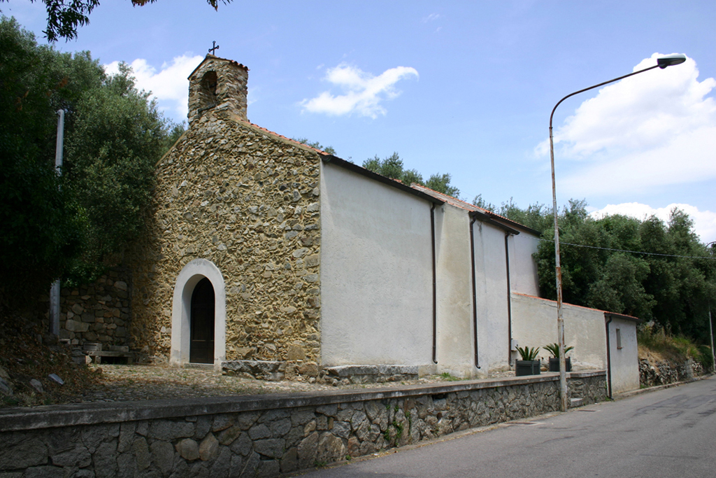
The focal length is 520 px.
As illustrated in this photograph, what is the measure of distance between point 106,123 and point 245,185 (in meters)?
5.39

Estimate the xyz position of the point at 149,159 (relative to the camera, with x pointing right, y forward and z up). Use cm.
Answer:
(-592, 1468, 226)

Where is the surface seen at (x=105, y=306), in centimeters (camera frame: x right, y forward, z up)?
(-643, 1316, -173)

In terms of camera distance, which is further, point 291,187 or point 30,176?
point 291,187

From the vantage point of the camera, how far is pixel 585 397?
15062 millimetres

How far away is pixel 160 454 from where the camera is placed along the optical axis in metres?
4.96

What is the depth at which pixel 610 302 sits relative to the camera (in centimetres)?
2011

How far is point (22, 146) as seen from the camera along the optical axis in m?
7.08

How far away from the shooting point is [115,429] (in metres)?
4.66

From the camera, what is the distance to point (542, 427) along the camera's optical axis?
403 inches

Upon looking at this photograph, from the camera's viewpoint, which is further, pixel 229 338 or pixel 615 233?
pixel 615 233

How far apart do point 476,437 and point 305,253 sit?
461cm

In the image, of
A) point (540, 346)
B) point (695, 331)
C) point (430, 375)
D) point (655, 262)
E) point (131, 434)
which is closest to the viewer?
point (131, 434)

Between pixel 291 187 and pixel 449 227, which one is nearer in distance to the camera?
pixel 291 187

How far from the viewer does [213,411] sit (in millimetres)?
5379

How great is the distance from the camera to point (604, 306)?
2033 centimetres

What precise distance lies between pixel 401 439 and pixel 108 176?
9.98 metres

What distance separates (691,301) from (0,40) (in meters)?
29.5

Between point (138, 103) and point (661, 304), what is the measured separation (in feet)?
79.7

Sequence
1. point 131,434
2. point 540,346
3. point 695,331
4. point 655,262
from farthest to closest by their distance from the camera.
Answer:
point 695,331
point 655,262
point 540,346
point 131,434

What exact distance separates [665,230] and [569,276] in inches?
323

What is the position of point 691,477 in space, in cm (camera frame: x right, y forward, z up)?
(379, 589, -271)

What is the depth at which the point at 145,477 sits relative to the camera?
15.9 ft
